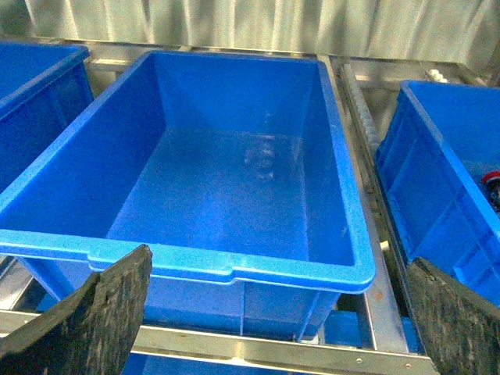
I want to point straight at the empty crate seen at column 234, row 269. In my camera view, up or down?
down
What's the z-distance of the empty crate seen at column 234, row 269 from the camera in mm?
244
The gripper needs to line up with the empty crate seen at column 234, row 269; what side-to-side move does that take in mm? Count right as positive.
-21
